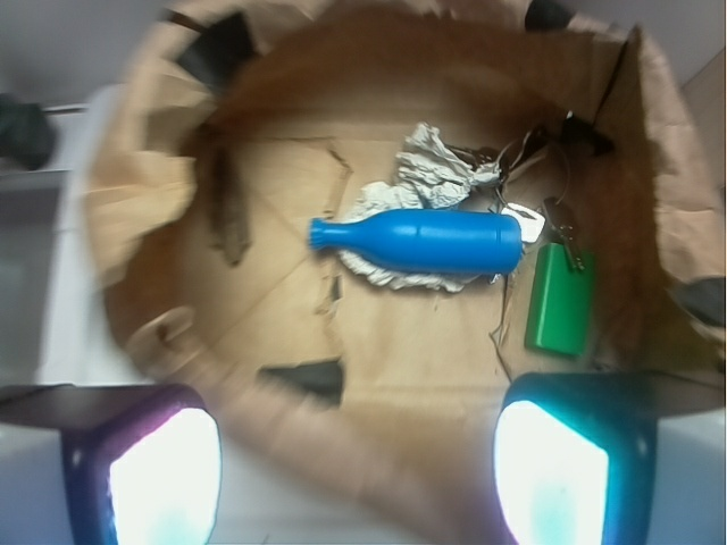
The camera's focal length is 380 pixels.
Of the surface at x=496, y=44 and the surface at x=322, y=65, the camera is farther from the surface at x=322, y=65.
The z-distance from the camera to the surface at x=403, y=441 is 20.5cm.
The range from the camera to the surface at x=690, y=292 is 12.2cm.
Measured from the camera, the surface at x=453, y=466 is 20.1cm away.
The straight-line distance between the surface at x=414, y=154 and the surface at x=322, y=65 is 7.5cm.
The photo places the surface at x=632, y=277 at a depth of 19.8cm.
